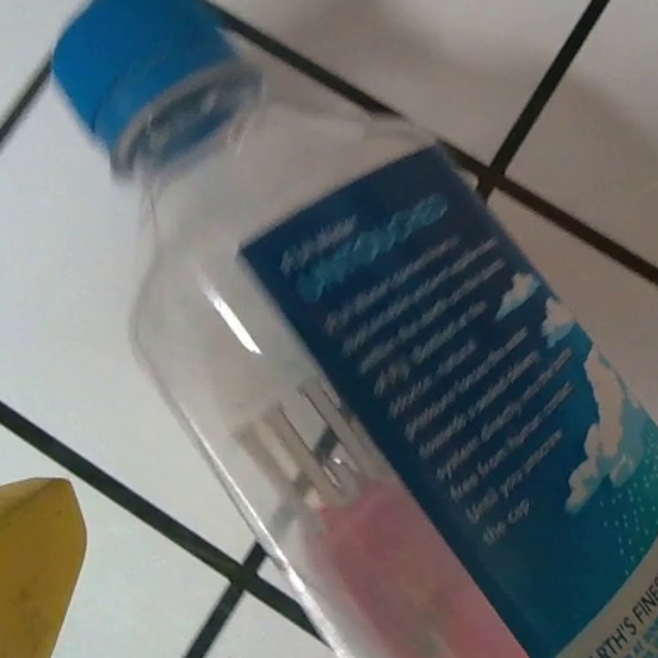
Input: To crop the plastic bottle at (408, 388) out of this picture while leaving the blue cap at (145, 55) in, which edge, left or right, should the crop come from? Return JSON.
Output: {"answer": "right"}
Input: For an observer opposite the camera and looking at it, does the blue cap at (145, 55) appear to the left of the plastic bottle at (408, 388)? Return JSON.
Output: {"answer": "no"}
